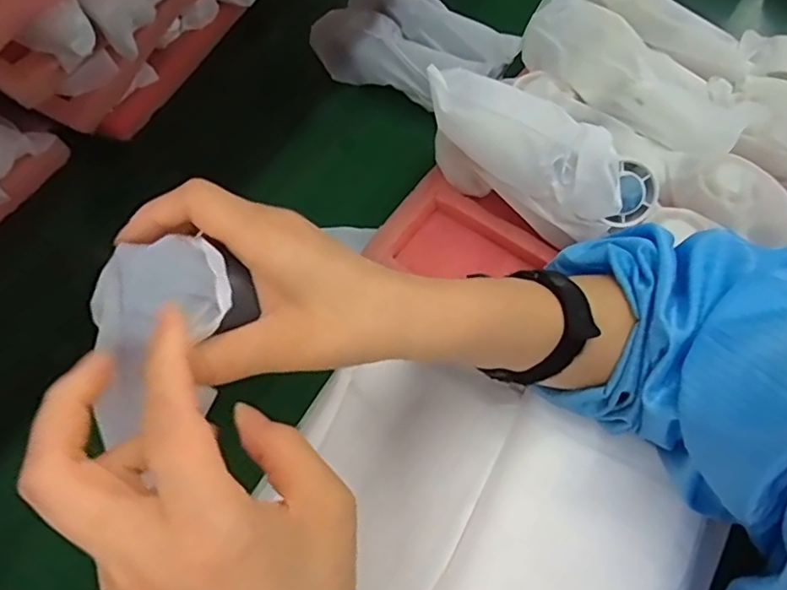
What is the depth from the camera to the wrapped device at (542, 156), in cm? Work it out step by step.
Opposite edges: (428, 72), (654, 206)
True size parallel to the image plane ≈ 19.8 cm
Size in the image = √((654 − 428)² + (206 − 72)²) = 263 px
Focal length ≈ 580 px
Distance from the camera = focal length × true size ÷ size in the image = 580 × 19.8 ÷ 263 = 43.7 cm
